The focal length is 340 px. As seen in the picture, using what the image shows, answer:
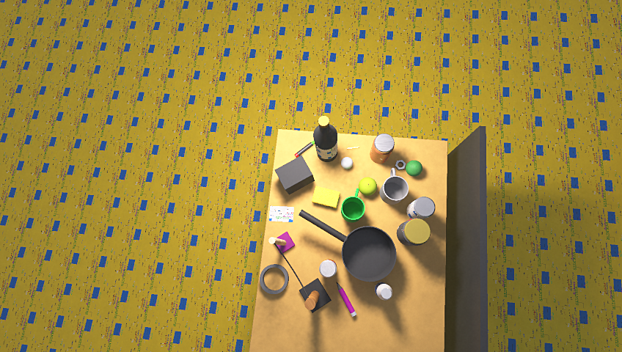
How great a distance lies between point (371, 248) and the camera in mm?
1147

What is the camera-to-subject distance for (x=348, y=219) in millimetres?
1102

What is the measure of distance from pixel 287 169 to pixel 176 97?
136.1 centimetres

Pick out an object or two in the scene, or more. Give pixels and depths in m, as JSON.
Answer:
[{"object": "can", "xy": [421, 208], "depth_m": 1.048}, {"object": "mug", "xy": [394, 188], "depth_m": 1.186}, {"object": "sponge", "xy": [326, 196], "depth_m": 1.175}, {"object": "marker", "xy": [346, 300], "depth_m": 1.104}]

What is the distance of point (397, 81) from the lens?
6.733 ft

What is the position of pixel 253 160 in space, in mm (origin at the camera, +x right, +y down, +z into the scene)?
(-342, -89, 2012)

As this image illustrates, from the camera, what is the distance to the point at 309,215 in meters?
1.073

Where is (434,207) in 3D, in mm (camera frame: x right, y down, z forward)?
(381, 98, 1045)

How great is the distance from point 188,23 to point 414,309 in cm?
219.6

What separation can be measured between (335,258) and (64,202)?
1.817 m

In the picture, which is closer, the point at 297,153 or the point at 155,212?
the point at 297,153

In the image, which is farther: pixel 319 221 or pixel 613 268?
pixel 613 268

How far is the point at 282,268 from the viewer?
1136 millimetres

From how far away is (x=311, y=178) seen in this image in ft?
3.813

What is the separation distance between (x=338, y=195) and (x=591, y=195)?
5.086 feet

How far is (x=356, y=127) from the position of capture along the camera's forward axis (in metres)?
2.008

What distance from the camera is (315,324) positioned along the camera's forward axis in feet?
3.646

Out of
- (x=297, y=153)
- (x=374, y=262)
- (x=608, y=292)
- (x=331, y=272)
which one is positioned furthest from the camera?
(x=608, y=292)
